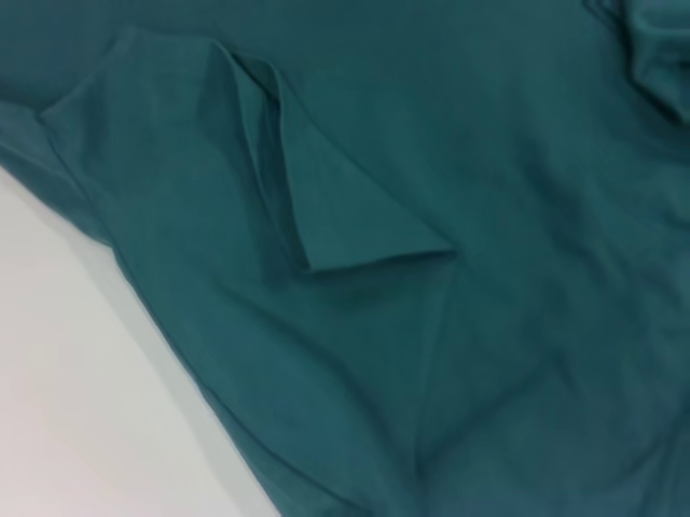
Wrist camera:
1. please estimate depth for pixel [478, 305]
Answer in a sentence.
In camera coordinates, pixel [478, 305] has a depth of 29.1 centimeters.
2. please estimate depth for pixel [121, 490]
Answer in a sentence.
In camera coordinates, pixel [121, 490] has a depth of 25.8 centimeters.
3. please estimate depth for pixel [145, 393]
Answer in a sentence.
In camera coordinates, pixel [145, 393] has a depth of 27.1 centimeters.
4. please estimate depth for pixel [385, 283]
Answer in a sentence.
In camera coordinates, pixel [385, 283] has a depth of 29.2 centimeters.
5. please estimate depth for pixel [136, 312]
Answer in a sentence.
In camera coordinates, pixel [136, 312] has a depth of 28.4 centimeters.
